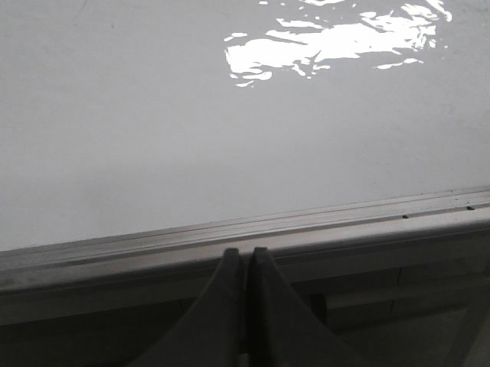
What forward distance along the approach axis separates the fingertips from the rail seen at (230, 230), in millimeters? Around 61 millimeters forward.
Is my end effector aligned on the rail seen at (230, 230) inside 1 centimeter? No.
